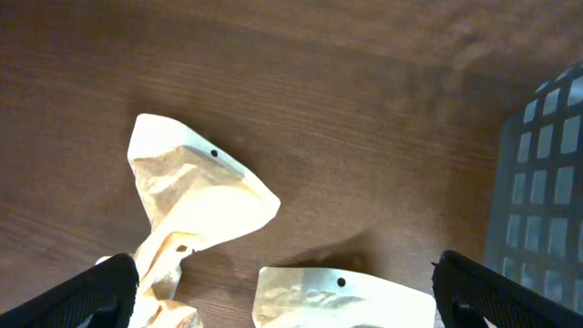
How far sideways must you move the gripper to be aligned with the beige packet near (x=209, y=203)? [millimeters] Answer in a sentence. Answer: I need to move sideways to line up with the beige packet near (x=209, y=203), and the move is 69 millimetres left.
Approach-axis distance from fingertips to the beige packet near (x=209, y=203), please. [millimeters] Answer in a sentence. Answer: The forward offset of the beige packet near (x=209, y=203) from the gripper's fingertips along the gripper's axis is 138 millimetres.
